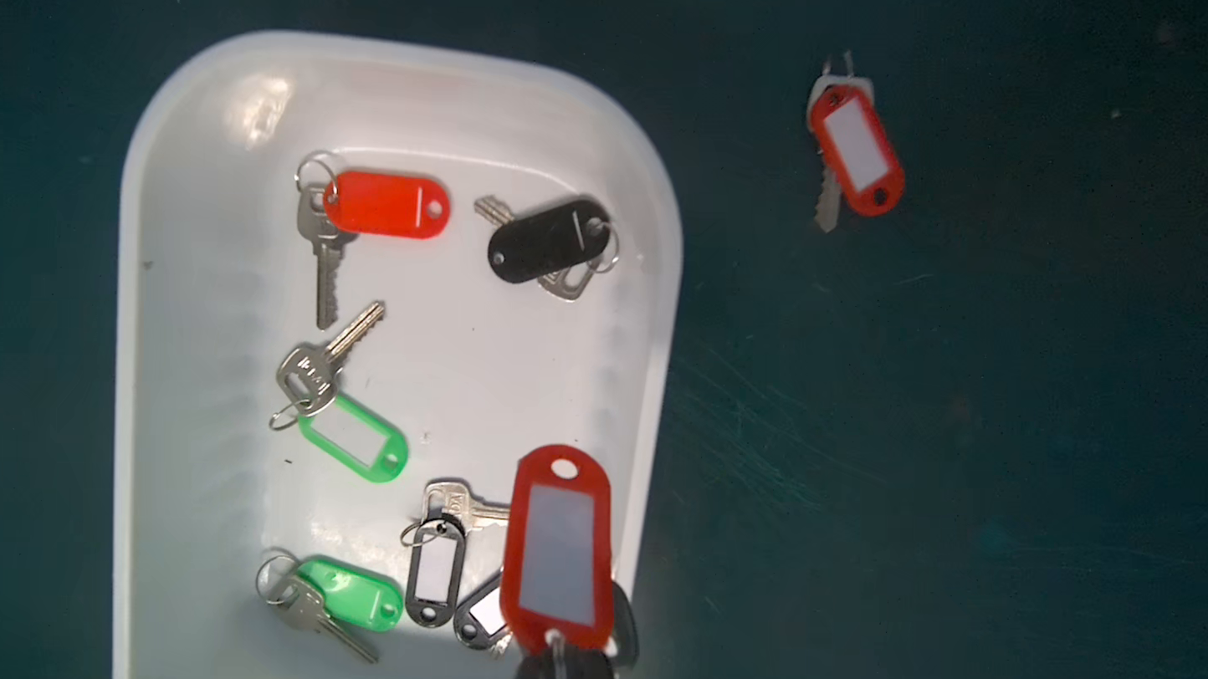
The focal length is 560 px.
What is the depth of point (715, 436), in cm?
23.2
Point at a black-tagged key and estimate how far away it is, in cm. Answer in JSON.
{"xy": [552, 239], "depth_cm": 21.4}
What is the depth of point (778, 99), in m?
0.214
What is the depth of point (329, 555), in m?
0.241
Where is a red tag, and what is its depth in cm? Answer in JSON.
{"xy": [842, 120], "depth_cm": 21.0}
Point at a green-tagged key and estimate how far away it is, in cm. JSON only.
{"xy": [363, 598], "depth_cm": 24.1}
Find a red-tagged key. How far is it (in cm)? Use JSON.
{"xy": [558, 535], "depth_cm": 10.6}
